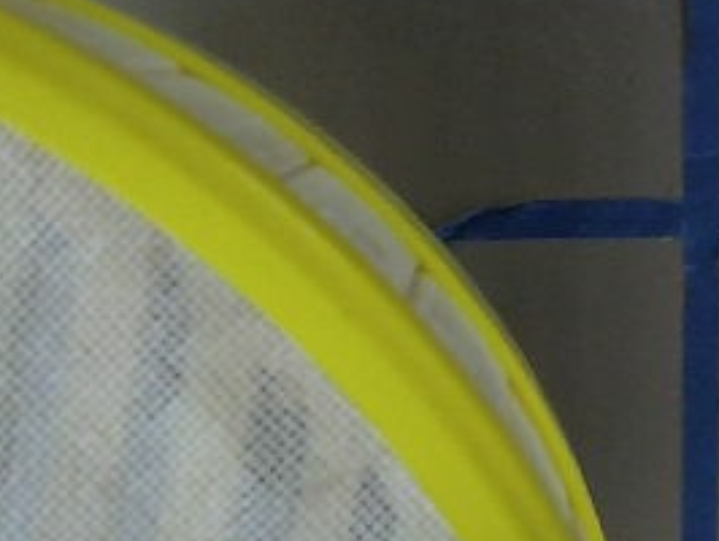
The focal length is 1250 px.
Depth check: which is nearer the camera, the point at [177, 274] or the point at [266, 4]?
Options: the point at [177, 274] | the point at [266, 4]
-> the point at [177, 274]
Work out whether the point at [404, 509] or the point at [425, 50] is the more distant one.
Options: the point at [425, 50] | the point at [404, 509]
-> the point at [425, 50]
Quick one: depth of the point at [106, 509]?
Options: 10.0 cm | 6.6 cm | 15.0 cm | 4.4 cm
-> 15.0 cm
